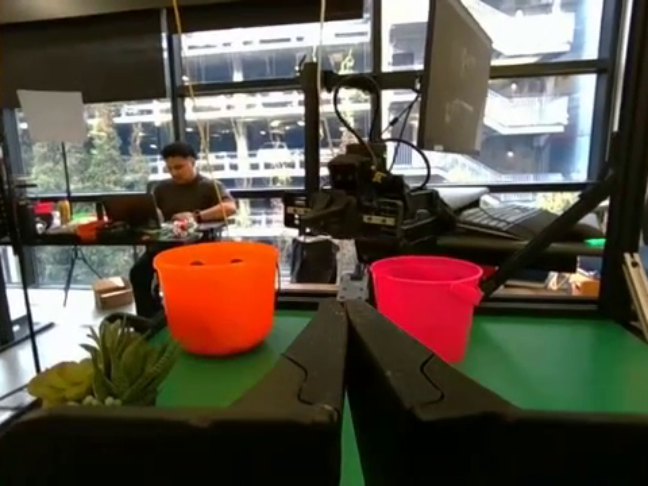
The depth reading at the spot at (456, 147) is one hundred twenty-five centimetres.
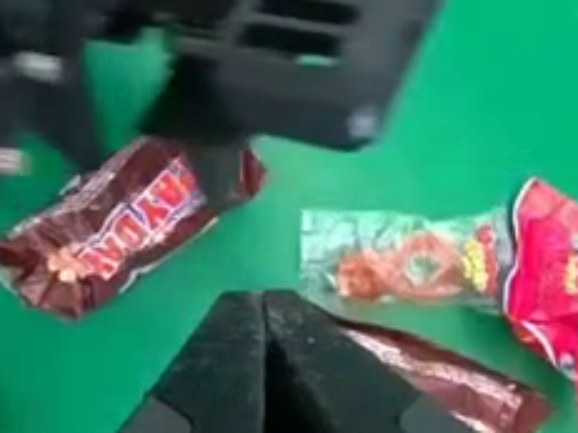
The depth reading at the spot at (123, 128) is twenty-nine centimetres.
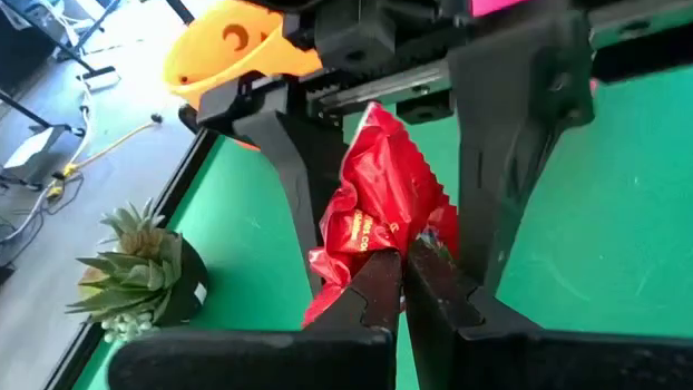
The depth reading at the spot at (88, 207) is two hundred twenty-seven centimetres.
